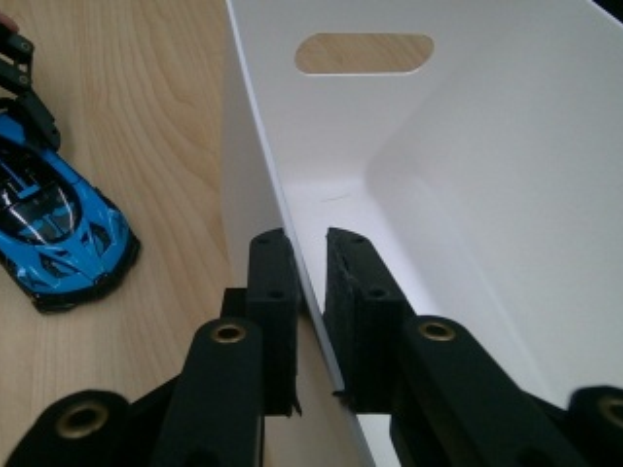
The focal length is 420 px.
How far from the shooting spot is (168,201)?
0.280 m

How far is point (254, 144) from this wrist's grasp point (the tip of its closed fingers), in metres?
0.045

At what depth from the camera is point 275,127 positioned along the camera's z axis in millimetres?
253

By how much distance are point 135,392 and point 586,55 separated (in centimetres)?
27.2

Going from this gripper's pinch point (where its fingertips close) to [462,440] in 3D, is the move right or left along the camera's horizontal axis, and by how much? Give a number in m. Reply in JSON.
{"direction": "right", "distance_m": 0.020}

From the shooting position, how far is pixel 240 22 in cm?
19.5

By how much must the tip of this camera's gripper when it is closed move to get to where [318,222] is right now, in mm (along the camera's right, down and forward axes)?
(6, -14, 171)

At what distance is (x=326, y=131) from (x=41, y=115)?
0.184m

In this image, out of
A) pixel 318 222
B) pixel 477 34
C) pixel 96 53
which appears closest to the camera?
pixel 477 34

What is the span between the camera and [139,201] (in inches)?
10.83

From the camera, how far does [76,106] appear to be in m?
0.313

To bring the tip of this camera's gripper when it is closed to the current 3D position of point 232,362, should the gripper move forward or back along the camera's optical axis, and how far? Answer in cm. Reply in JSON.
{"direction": "back", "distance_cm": 5.2}

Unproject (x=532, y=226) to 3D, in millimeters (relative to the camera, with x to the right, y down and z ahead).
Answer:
(123, -4, 250)

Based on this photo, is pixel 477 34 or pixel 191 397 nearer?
pixel 191 397

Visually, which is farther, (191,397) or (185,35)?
(185,35)

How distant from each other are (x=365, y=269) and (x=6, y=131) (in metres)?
0.272

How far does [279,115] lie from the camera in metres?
0.247

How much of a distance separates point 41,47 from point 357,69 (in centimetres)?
28.5

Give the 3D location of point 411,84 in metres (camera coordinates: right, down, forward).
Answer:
(0.059, -0.089, 0.258)

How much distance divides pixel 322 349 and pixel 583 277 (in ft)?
0.656

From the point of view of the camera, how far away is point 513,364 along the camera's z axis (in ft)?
0.832

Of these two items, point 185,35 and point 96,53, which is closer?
point 96,53

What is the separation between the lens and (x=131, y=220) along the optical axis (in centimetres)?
26.5

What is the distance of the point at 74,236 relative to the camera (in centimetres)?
22.5

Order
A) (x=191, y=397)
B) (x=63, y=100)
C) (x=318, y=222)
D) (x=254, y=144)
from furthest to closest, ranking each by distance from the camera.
(x=63, y=100) > (x=318, y=222) > (x=254, y=144) > (x=191, y=397)

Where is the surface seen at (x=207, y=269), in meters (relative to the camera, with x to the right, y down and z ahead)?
(-0.065, 0.022, 0.257)

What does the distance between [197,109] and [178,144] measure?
4.4 cm
